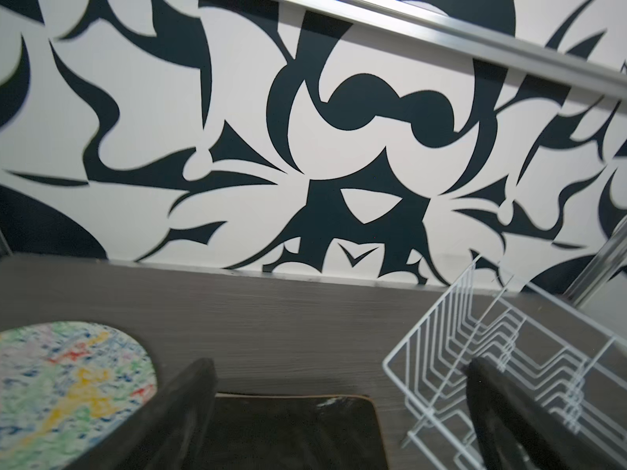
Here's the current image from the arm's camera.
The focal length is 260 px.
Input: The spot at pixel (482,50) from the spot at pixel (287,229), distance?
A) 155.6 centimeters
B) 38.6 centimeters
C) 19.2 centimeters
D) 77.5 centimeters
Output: B)
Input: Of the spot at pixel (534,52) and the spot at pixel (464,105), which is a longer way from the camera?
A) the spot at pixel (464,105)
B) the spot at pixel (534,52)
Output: A)
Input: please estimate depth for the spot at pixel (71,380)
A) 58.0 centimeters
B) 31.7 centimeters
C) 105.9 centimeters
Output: B)
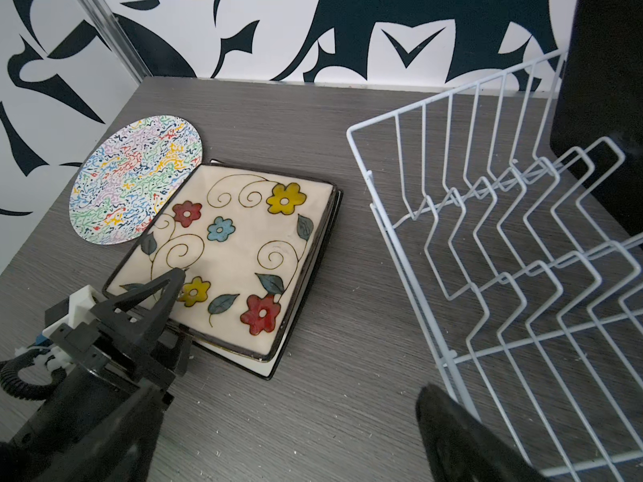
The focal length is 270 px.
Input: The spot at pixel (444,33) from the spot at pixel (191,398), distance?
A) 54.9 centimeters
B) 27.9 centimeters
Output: A)
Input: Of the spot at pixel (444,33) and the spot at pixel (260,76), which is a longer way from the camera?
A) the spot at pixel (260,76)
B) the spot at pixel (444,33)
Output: A)
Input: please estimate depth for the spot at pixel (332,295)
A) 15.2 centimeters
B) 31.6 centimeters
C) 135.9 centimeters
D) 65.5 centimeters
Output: B)
